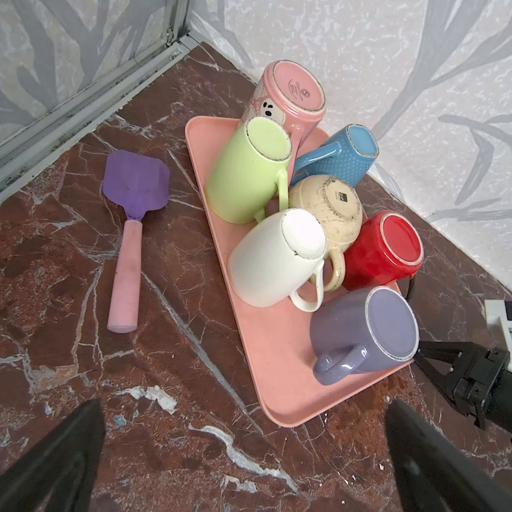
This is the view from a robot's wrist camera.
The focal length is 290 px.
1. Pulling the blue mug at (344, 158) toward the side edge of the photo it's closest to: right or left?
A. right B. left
A
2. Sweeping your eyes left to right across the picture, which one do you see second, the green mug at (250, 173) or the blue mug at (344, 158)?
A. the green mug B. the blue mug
B
